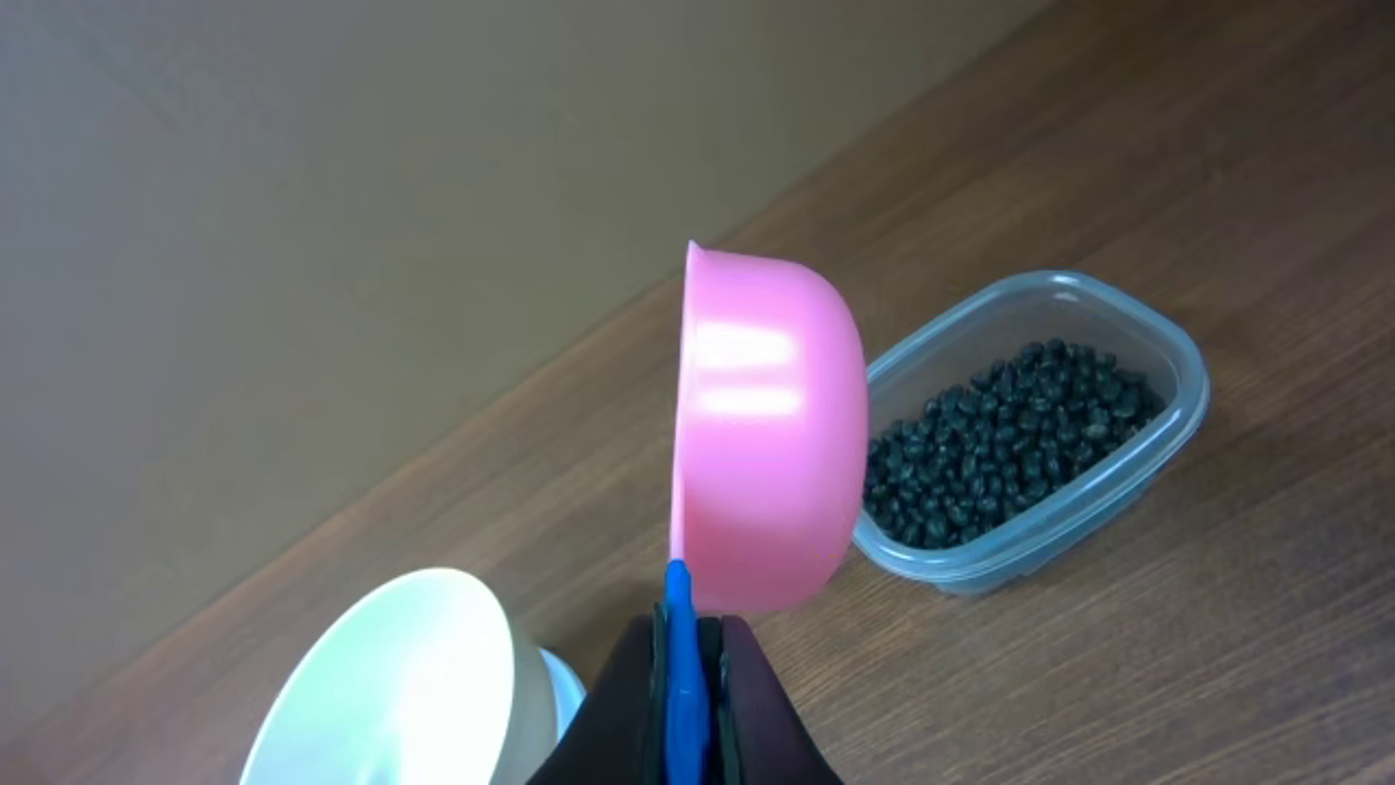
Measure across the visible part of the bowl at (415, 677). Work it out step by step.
Physical size ≈ 15.0 cm
Opposite edges: (290, 675), (574, 675)
Size in the image = 574 - 290 = 284 px
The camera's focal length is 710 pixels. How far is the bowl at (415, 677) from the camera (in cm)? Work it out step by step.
Depth = focal length · physical size / size in the image = 710 · 15.0 / 284 = 37.5 cm
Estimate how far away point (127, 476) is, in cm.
56.1
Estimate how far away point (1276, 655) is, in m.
0.27
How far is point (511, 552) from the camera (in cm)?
50.9
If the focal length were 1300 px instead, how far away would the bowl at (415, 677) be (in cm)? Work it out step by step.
Depth = focal length · physical size / size in the image = 1300 · 15.0 / 284 = 68.7 cm
